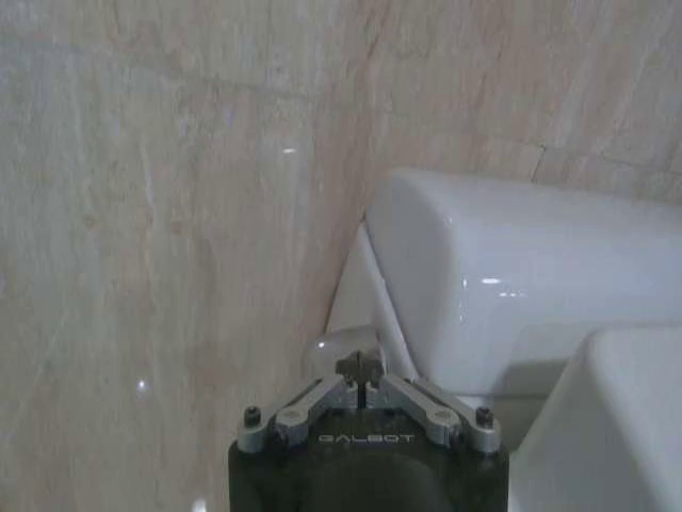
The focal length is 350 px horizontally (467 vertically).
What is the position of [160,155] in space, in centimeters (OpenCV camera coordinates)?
(-15.4, -6.6, 28.8)

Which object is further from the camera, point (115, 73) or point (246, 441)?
point (115, 73)

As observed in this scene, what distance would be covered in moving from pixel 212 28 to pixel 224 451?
15.41 inches

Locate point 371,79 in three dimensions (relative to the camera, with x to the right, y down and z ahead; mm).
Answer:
(23, -118, 301)

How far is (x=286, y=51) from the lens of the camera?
277 millimetres

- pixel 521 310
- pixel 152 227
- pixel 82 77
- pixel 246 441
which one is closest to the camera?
pixel 246 441

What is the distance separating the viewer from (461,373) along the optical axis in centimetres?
19.8

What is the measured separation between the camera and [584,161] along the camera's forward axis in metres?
0.40

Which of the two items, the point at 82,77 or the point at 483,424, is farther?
the point at 82,77

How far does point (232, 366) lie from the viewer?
40.6cm

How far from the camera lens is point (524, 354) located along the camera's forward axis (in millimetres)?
203

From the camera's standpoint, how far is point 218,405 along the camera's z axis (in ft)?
1.41

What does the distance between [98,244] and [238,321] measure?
139 mm

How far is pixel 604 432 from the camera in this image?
0.428ft

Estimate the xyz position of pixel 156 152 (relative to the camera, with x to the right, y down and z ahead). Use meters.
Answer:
(-0.157, -0.068, 0.287)

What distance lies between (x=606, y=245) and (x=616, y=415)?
5.12 inches

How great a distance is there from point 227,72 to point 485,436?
262 millimetres

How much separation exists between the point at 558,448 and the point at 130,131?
32.4cm

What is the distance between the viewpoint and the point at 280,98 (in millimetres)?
291

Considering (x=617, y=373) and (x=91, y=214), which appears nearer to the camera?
(x=617, y=373)

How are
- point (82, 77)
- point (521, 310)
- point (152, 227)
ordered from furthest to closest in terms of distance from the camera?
point (152, 227) → point (82, 77) → point (521, 310)

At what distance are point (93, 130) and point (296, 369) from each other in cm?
27.6

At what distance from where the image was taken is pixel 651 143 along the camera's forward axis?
0.41m
